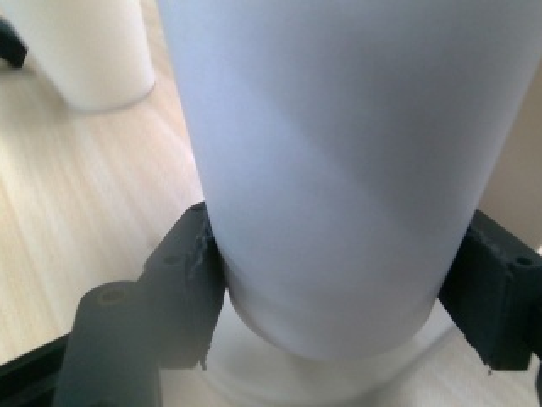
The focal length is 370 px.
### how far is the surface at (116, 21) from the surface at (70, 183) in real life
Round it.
8 centimeters

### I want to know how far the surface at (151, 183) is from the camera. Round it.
18 centimeters

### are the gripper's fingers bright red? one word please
black

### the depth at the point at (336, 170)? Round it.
5 centimeters

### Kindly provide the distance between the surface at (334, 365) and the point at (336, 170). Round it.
8 centimeters

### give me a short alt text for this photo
black gripper above a pale wooden table

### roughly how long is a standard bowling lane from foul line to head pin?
60 feet, about 18.3 m

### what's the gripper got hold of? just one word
cup

